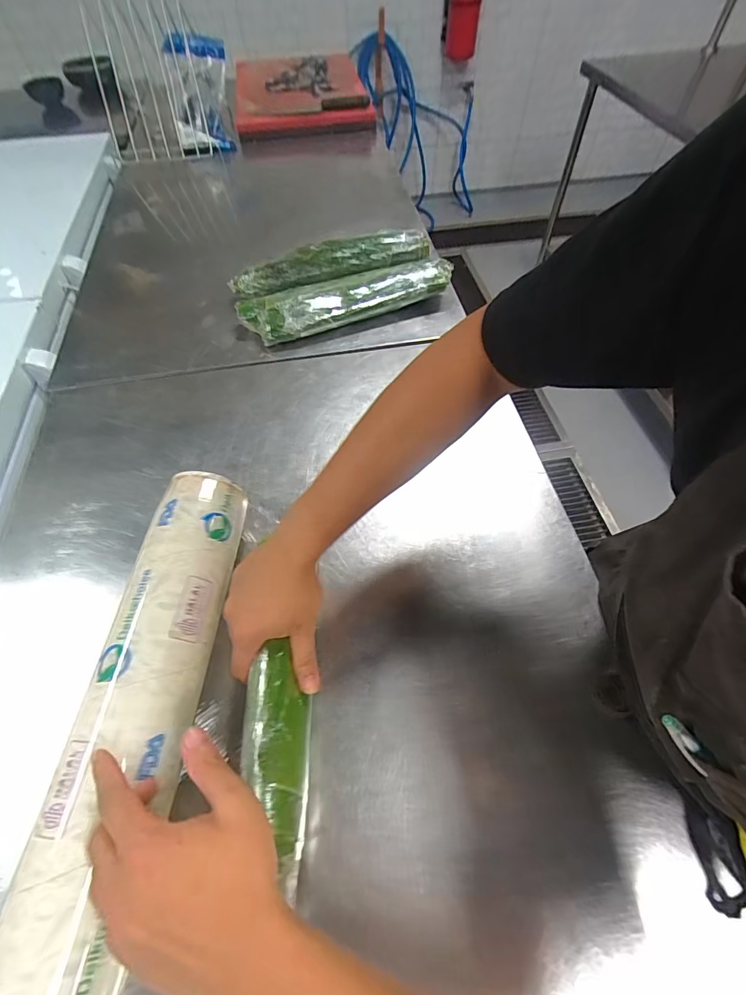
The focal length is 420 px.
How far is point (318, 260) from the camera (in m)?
0.72
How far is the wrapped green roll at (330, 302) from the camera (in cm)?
72.7
